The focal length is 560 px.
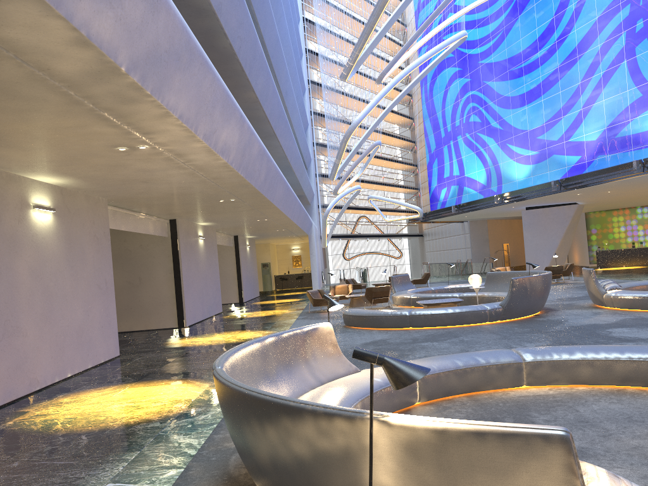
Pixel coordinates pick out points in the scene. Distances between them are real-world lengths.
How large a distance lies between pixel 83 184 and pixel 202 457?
694cm

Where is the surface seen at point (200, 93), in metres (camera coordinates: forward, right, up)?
(6.88, -1.52, 2.06)

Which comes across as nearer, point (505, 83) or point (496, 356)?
point (496, 356)

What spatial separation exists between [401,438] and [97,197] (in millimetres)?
10951

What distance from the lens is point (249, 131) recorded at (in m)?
10.0

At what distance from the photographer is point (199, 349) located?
40.3 feet

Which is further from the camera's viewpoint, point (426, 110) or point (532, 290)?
point (426, 110)

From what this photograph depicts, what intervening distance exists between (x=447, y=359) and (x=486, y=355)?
0.48 m

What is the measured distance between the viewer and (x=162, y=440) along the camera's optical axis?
18.7 feet

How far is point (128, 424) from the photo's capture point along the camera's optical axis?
6420mm

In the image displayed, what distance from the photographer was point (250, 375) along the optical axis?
4.88 metres

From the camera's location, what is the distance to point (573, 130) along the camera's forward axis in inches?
1092

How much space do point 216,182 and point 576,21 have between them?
23476mm

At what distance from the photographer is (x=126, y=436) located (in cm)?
596

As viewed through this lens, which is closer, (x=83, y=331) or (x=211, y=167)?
(x=211, y=167)

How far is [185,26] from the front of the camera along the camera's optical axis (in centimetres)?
579

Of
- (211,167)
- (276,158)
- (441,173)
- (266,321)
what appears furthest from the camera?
(441,173)

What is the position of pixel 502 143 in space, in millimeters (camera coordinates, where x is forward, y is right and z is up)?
(33512, 10682, 7063)

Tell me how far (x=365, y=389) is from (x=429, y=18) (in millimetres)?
20712

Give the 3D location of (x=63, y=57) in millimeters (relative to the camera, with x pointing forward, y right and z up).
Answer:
(4453, -2067, 1627)

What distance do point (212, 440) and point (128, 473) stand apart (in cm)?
93

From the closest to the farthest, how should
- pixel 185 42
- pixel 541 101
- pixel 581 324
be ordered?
1. pixel 185 42
2. pixel 581 324
3. pixel 541 101

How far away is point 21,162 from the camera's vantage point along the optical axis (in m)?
8.03
